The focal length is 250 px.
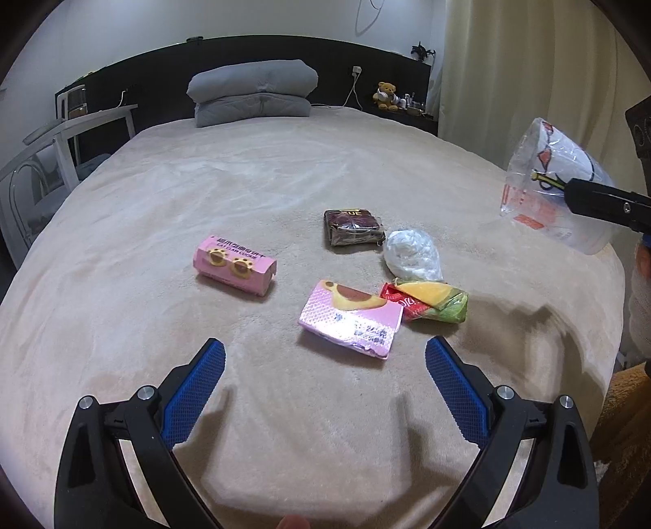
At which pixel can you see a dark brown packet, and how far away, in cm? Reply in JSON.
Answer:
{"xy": [351, 228], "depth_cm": 23.5}

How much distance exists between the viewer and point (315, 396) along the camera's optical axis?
0.437 ft

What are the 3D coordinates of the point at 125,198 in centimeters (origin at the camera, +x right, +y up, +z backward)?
(-35.8, 13.0, -32.7)

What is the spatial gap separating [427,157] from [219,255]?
61.4 cm

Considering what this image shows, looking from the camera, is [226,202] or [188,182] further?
[188,182]

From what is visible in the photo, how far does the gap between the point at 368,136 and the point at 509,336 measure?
29.62 inches

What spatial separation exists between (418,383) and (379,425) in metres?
0.039

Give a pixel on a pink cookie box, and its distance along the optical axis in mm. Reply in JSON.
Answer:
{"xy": [234, 264], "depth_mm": 178}

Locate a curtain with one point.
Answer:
(529, 73)

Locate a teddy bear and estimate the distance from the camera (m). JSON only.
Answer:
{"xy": [384, 95], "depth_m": 1.584}

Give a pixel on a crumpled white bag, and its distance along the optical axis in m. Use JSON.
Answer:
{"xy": [413, 254], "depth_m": 0.207}

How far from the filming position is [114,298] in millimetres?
166

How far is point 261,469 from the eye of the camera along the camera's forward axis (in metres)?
0.093

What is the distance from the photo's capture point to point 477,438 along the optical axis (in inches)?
2.20

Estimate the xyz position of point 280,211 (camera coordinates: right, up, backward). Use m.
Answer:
(-0.054, 0.070, -0.284)

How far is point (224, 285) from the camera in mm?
195

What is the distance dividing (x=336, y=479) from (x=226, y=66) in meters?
1.553

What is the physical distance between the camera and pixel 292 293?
0.197 m

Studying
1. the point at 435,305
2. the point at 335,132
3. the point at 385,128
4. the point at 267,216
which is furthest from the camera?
the point at 385,128

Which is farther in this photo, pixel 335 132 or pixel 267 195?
pixel 335 132

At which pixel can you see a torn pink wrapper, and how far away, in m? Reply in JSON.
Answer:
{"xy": [350, 321], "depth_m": 0.155}

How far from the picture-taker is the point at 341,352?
16.0 centimetres

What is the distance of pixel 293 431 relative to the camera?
114 mm
